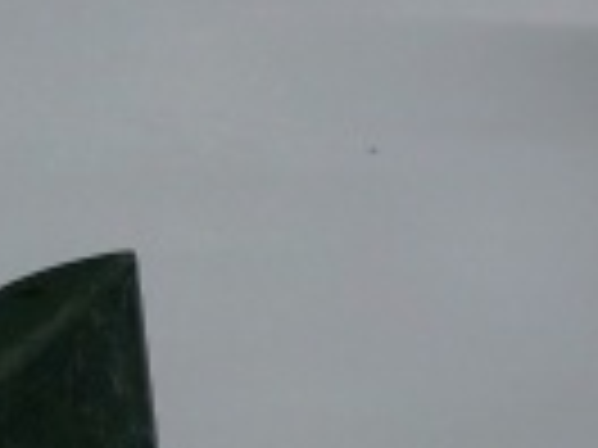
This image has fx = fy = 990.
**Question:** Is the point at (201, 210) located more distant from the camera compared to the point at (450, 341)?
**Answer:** Yes.

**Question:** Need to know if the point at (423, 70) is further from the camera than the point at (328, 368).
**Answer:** Yes.

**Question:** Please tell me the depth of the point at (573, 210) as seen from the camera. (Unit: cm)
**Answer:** Roughly 24.1 cm.

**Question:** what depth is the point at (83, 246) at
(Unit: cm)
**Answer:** Roughly 22.8 cm.

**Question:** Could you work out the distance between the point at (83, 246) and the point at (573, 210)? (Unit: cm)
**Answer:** Roughly 11.5 cm.

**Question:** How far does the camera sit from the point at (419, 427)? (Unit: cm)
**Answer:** Roughly 18.6 cm.

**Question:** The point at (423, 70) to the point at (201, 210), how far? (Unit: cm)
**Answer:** Roughly 9.4 cm.

